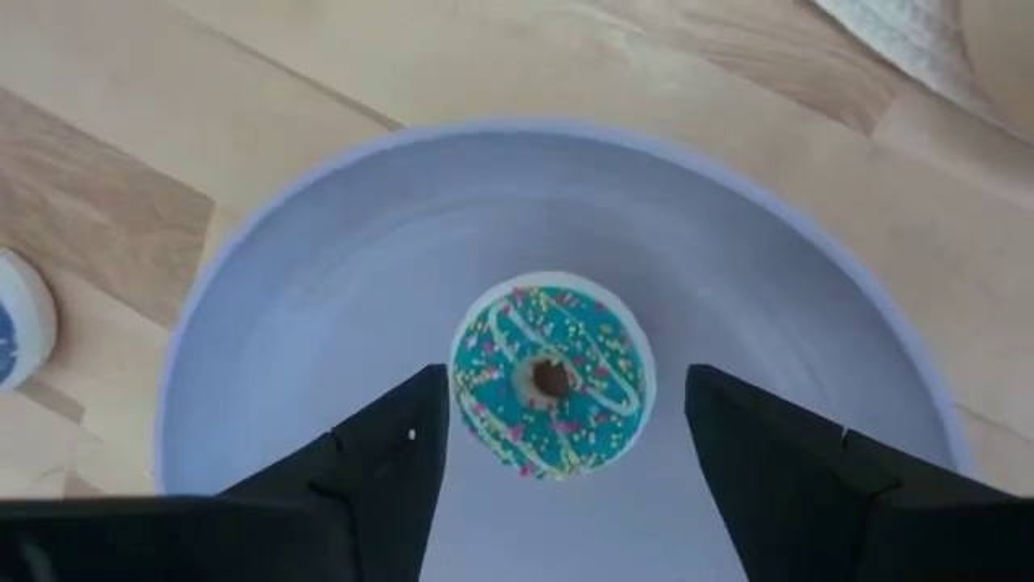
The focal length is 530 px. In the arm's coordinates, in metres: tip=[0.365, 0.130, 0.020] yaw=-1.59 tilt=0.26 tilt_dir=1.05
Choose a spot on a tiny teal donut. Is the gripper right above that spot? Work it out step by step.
Tiny teal donut: pixel (550, 380)
Spot straight below the gripper: (572, 385)
Gap right in the picture: about -0.005 m
Gap up in the picture: about 0.001 m
Picture right, in the arm's axes = (cos(yaw), sin(yaw)) = (cos(-1.59), sin(-1.59)) = (-0.019, -1.000)
Picture up, in the arm's axes = (-sin(yaw), cos(yaw)) = (1.000, -0.019)
Move = gap right * picture right + gap up * picture up = -0.005 * (-0.019, -1.000) + 0.001 * (1.000, -0.019) = (0.001, 0.005) m
New position = tip + move = (0.365, 0.130) + (0.001, 0.005) = (0.366, 0.135) m
Distance to move = sqrt(0.001^2 + 0.005^2) = 0.005 m
Lined up (within 0.02 m)? 0.005 < 0.02, so yes
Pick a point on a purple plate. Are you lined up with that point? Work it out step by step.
Purple plate: pixel (293, 325)
Spot straight below the gripper: (572, 385)
Gap right in the picture: about -0.075 m
Gap up in the picture: about 0.005 m
Picture right, in the arm's axes = (cos(yaw), sin(yaw)) = (cos(-1.59), sin(-1.59)) = (-0.019, -1.000)
Picture up, in the arm's axes = (-sin(yaw), cos(yaw)) = (1.000, -0.019)
Move = gap right * picture right + gap up * picture up = -0.075 * (-0.019, -1.000) + 0.005 * (1.000, -0.019) = (0.006, 0.075) m
New position = tip + move = (0.365, 0.130) + (0.006, 0.075) = (0.371, 0.205) m
Distance to move = sqrt(0.006^2 + 0.075^2) = 0.075 m
Lined up (within 0.02 m)? 0.075 >= 0.02, so no
